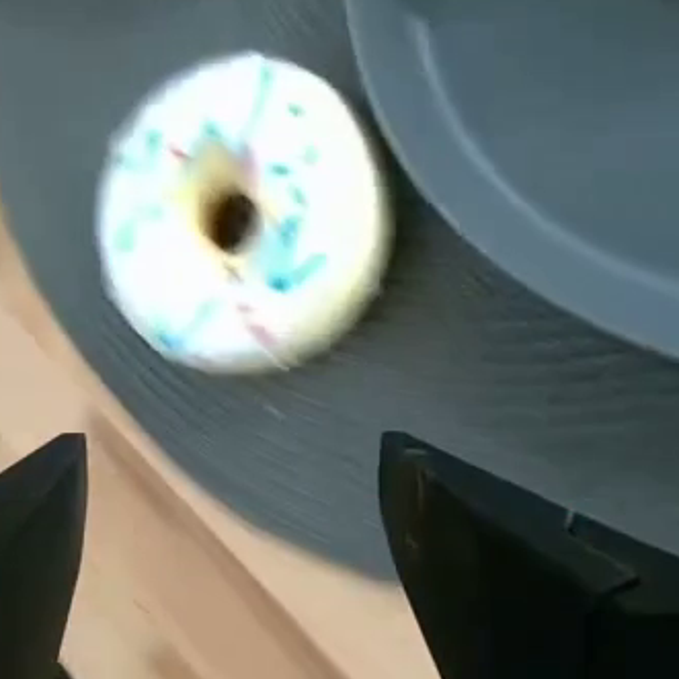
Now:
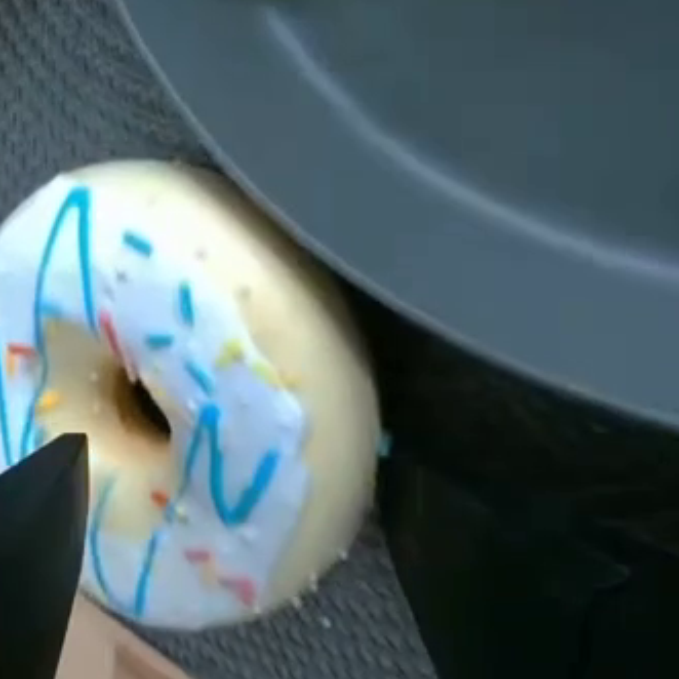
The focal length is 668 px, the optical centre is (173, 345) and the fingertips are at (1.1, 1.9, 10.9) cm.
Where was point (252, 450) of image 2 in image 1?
[306, 251]
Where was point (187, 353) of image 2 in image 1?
[298, 182]
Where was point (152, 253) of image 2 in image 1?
[302, 120]
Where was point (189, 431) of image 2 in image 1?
[274, 230]
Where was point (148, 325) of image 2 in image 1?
[278, 159]
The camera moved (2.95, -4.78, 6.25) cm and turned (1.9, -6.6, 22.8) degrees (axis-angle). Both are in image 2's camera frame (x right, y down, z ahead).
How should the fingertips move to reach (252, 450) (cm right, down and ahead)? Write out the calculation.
Same point in image 1: (306, 251)
Lens distortion: small
Without the rotation = (306, 251) rotated by (-1.9, 6.6, -22.8) degrees = (341, 210)
Parallax in y = 210 − 450 = -240 px
Pixels from centre = 210 − 345 = -135 px
Depth = (focal length × move down − pixels from centre × move ahead) ÷ parallax = (668 × (-4.78) − (-135) × 6.25) ÷ (-240) = (-3193.04 − (-843.75)) ÷ (-240) = -2349.29 ÷ (-240) = 9.8 cm
Right of the camera = (x − centre x) × depth ÷ focal length = (252 − 173) × 9.8 ÷ 668 = 1.2 cm
Down from the camera = (y − centre y) × depth ÷ focal length = (450 − 345) × 9.8 ÷ 668 = 1.5 cm
Offset = (right, down, depth) − fingertips = (1.2, 1.5, 9.8) − (1.1, 1.9, 10.9) = (0.1, -0.4, -1.1) cm
Between the fingers? yes
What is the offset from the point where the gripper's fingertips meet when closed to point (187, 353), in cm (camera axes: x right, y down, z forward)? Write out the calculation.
Same point in image 1: (298, 182)
Lens distortion: small
Without the rotation = (298, 182) rotated by (-1.9, 6.6, -22.8) degrees = (306, 150)
Parallax in y = 150 − 353 = -203 px
Pixels from centre = 150 − 345 = -195 px
Depth = (focal length × move down − pixels from centre × move ahead) ÷ parallax = (668 × (-4.78) − (-195) × 6.25) ÷ (-203) = (-3193.04 − (-1218.75)) ÷ (-203) = -1974.29 ÷ (-203) = 9.7 cm
Right of the camera = (x − centre x) × depth ÷ focal length = (187 − 173) × 9.7 ÷ 668 = 0.2 cm
Down from the camera = (y − centre y) × depth ÷ focal length = (353 − 345) × 9.7 ÷ 668 = 0.1 cm
Offset = (right, down, depth) − fingertips = (0.2, 0.1, 9.7) − (1.1, 1.9, 10.9) = (-0.9, -1.8, -1.2) cm
Between the fingers? no
